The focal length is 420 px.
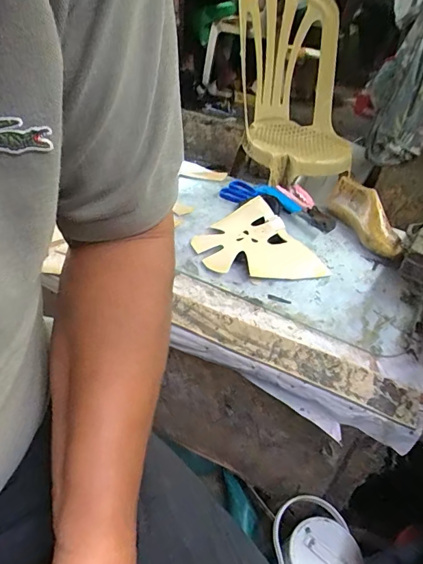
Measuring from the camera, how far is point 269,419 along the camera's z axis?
2.194 ft

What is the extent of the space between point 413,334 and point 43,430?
0.546 metres

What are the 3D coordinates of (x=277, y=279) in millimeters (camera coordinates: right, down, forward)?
(111, -4, 711)

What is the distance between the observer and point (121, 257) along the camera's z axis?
0.309m

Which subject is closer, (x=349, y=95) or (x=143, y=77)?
(x=143, y=77)

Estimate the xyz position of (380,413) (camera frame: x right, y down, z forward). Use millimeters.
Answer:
(211, 165, 528)

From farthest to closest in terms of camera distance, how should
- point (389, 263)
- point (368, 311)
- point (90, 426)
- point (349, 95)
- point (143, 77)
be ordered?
1. point (349, 95)
2. point (389, 263)
3. point (368, 311)
4. point (90, 426)
5. point (143, 77)

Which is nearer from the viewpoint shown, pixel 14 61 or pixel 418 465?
pixel 14 61

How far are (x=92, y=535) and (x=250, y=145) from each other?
4.316 ft

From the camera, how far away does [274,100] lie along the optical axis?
151.4cm

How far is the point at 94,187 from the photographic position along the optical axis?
0.871 ft

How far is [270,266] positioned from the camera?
0.730m

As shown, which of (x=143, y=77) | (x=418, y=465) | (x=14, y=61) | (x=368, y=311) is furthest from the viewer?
(x=368, y=311)

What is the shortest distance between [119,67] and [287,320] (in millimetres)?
484

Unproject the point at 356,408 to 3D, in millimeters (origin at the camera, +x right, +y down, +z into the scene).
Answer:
(185, 160, 536)

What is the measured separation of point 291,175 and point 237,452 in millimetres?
895

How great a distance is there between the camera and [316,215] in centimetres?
86.8

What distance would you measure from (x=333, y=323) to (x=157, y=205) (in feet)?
1.415

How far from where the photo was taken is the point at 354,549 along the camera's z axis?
2.092 ft

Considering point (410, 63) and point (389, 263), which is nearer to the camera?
point (389, 263)

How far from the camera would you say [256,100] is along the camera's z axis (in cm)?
148.8

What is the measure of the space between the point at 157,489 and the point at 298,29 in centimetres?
153.0

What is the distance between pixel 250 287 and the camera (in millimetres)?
695
